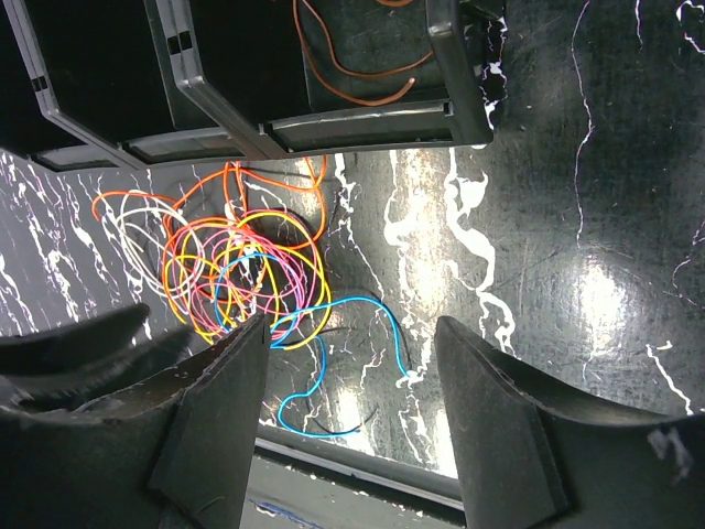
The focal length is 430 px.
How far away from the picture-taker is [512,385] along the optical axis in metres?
0.086

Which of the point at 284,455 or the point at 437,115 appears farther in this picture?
the point at 284,455

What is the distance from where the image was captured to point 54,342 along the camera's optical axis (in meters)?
0.276

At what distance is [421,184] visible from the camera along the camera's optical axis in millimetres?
237

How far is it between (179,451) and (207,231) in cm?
28.1

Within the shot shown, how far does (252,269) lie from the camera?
1.065ft

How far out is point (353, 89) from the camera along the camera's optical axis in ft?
0.767

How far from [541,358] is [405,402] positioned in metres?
0.100

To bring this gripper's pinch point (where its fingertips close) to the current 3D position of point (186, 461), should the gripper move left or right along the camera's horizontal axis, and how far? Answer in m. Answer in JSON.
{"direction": "left", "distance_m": 0.029}

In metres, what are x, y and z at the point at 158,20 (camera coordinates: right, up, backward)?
(-0.133, 0.166, -0.284)

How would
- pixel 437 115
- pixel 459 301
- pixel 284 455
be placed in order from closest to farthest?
pixel 437 115 < pixel 459 301 < pixel 284 455

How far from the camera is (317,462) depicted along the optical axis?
372 mm

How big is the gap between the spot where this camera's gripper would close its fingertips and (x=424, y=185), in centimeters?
11.6

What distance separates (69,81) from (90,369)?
0.170m

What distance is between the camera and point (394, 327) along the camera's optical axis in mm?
279

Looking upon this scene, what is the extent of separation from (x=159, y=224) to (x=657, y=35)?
1.144 feet

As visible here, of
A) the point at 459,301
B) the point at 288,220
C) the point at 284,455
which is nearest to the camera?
the point at 459,301

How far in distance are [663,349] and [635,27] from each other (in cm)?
14.5

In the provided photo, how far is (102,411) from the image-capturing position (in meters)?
0.070

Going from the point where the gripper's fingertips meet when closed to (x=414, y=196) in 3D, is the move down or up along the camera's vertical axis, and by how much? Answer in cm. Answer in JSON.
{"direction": "up", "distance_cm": 6.0}

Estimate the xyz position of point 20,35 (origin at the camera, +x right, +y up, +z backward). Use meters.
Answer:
(-0.186, 0.129, -0.237)

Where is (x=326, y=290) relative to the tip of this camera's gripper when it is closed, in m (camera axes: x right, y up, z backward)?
(-0.019, 0.005, -0.147)

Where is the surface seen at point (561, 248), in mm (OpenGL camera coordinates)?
(102, 10, -213)

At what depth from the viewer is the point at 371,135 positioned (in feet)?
0.664

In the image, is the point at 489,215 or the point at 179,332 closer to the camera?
the point at 489,215

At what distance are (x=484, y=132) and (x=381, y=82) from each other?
0.073 metres

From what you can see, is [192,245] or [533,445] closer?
[533,445]
